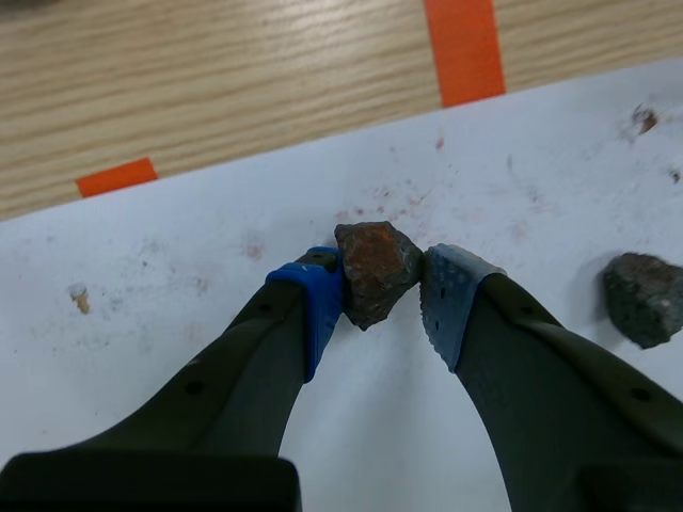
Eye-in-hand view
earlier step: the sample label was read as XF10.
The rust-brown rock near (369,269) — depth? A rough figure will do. 12 cm
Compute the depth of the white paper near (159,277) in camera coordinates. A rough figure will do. 12 cm
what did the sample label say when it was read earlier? XF10
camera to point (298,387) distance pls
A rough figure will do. 12 cm
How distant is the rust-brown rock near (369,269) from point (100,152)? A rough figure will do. 8 cm
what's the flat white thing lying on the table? a sheet of paper
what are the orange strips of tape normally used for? sticking or marking things
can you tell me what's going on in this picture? a gripper with blue-tipped fingers is holding a small rusty brown rock over a smudged white sheet on a wooden surface, with another dark rock off to the right.
